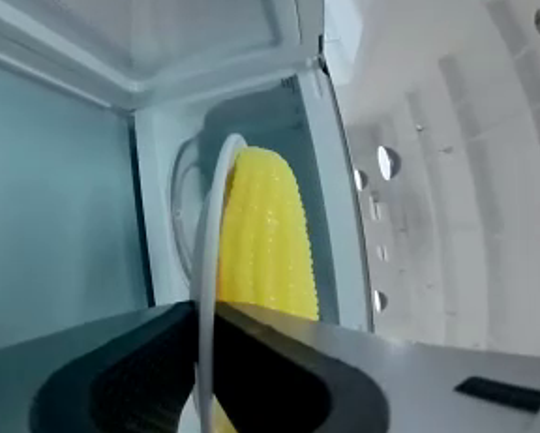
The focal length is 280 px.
For the spot at (179, 229) versus the spot at (17, 47), closer to the camera is the spot at (17, 47).
For the plate @ (209, 257) versus the spot at (107, 77), closer to the camera is the plate @ (209, 257).
For the spot at (194, 180) versus the corn @ (270, 238), closer to the camera is the corn @ (270, 238).
For the spot at (100, 197) versus the spot at (188, 15), closer to the camera is the spot at (188, 15).
The camera sees the spot at (128, 278) at a depth of 11.4 inches.
